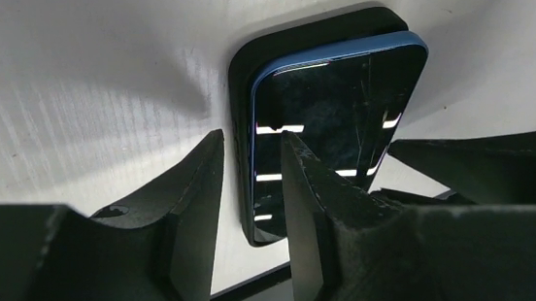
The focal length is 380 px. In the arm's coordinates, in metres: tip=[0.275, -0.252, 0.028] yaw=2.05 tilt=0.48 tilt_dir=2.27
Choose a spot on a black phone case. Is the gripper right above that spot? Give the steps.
Black phone case: at (373, 20)
Spot straight below the gripper: (251, 138)
Offset right in the picture ≈ 0.051 m
Offset up in the picture ≈ 0.038 m
Picture right, in the arm's axes = (cos(yaw), sin(yaw)) = (cos(2.05), sin(2.05)) = (-0.461, 0.887)
Picture up, in the arm's axes = (-sin(yaw), cos(yaw)) = (-0.887, -0.461)
Move = offset right × picture right + offset up × picture up = 0.051 × (-0.461, 0.887) + 0.038 × (-0.887, -0.461) = (-0.057, 0.028) m
Goal = tip + move = (0.275, -0.252) + (-0.057, 0.028) = (0.218, -0.224) m
Distance to move = √((-0.057)² + 0.028²) = 0.064 m
Lined up (within 0.02 m)? 0.064 ≥ 0.02, so no
